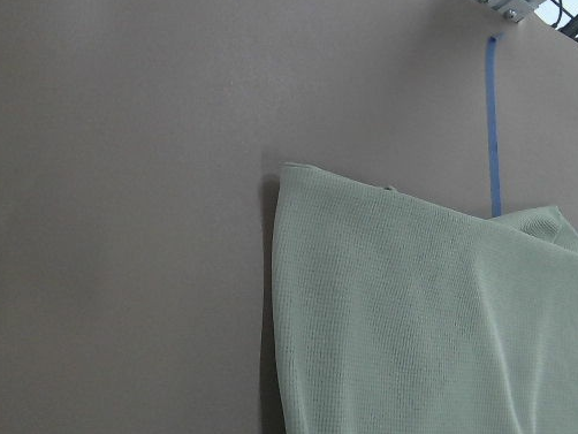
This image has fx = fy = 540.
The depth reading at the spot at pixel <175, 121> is 29.0 cm.
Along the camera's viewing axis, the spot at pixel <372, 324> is 31.9 cm out.
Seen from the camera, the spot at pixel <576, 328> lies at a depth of 41.9 cm.
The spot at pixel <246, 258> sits 29.1 cm from the camera.
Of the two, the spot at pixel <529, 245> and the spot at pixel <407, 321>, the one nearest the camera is the spot at pixel <407, 321>.
